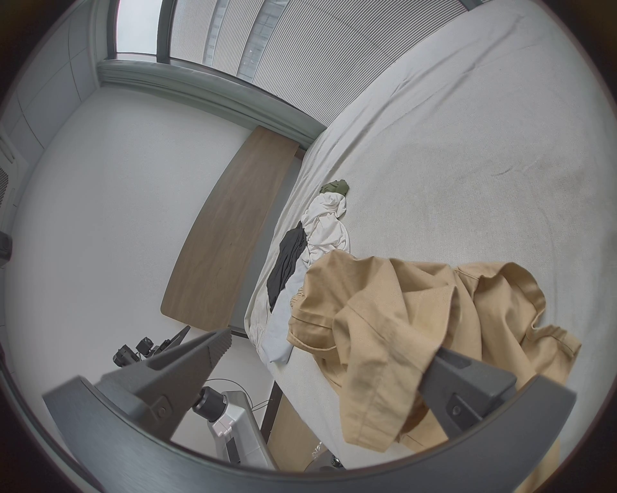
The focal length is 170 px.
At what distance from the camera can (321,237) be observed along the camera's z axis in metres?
0.425

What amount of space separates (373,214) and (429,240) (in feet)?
0.482

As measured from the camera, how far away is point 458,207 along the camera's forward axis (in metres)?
0.175

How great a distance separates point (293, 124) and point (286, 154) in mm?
239

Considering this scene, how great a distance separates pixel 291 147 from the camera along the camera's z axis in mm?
1244

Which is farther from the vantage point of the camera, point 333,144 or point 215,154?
point 215,154

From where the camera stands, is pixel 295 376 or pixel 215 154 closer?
pixel 295 376

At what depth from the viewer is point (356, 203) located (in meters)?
0.406

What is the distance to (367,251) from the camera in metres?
0.317

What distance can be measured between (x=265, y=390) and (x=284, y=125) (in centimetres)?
196.7

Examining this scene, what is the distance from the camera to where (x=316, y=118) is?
1.117 meters

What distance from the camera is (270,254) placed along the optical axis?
0.925 m

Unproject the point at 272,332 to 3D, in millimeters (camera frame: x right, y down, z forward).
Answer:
(-107, 257, 466)

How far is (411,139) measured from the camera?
291 millimetres

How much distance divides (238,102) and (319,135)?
0.669 m

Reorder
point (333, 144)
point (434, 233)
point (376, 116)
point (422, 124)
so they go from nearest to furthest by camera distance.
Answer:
1. point (434, 233)
2. point (422, 124)
3. point (376, 116)
4. point (333, 144)

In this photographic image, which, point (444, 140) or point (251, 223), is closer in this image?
point (444, 140)

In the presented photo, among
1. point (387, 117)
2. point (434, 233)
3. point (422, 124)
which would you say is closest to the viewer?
point (434, 233)

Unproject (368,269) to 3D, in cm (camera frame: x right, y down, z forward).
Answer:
(9.2, 3.4, 24.2)

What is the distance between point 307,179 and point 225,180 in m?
0.550

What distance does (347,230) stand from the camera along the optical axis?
0.401 meters

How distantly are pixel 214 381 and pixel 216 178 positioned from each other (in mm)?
1351

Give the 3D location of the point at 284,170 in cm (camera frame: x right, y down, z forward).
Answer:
(-17.6, -57.5, 117.3)
